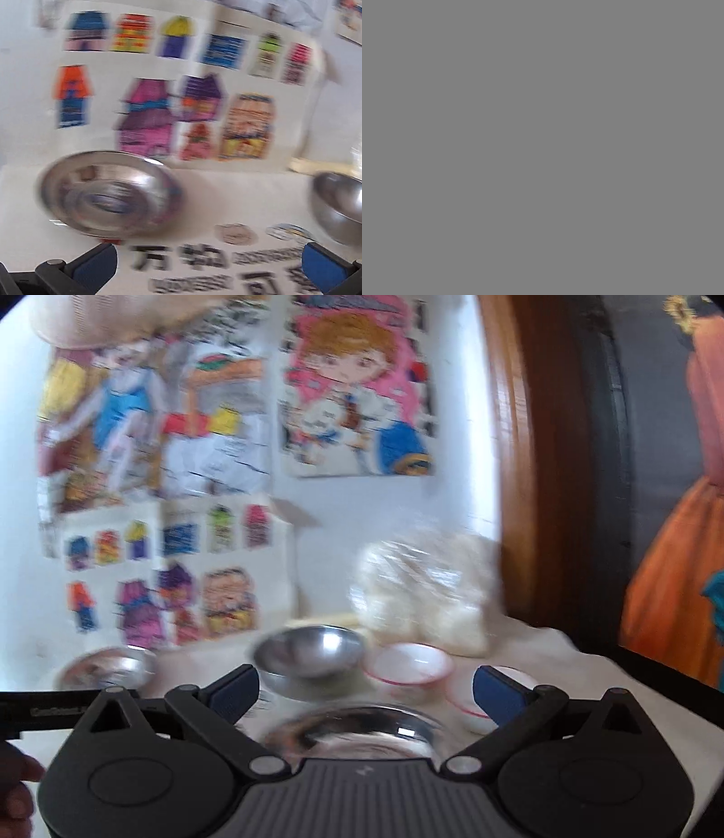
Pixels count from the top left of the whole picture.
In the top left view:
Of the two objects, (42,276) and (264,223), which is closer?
(42,276)

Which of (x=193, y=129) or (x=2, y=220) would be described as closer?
(x=2, y=220)

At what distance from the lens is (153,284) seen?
0.211 metres

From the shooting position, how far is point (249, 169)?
42.2cm

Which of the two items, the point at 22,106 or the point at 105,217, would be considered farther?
the point at 22,106

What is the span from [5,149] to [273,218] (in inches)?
14.10

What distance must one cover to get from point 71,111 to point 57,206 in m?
0.130

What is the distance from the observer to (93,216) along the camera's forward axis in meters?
0.278

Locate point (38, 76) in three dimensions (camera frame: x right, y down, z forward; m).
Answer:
(-0.175, -0.089, 0.313)

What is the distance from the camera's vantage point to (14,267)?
0.197m

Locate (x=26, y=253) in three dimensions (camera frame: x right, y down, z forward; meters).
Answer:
(-0.138, 0.089, 0.214)

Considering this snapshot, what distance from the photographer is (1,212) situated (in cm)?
25.5

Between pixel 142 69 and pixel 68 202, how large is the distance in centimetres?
17.7

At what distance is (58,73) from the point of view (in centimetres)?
31.9

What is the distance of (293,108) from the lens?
40.8 cm

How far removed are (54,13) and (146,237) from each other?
0.270m

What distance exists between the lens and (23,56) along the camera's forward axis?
0.980 ft

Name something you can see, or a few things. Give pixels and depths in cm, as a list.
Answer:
- tablecloth (25, 214): 26.0 cm
